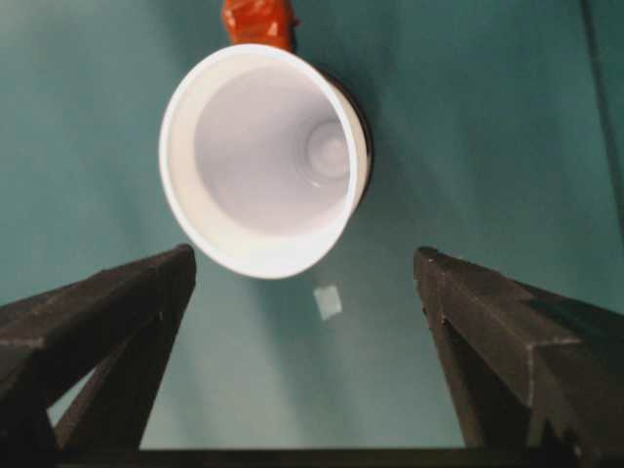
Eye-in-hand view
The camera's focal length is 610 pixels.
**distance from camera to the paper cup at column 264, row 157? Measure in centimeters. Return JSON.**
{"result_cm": 26.7}

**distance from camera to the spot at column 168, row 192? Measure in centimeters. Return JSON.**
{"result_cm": 22.6}

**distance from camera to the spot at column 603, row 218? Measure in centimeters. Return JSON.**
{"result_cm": 30.5}

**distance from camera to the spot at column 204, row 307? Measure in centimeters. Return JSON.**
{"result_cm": 32.9}

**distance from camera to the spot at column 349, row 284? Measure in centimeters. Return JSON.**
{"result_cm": 32.1}

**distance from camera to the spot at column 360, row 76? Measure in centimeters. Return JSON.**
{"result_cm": 28.9}

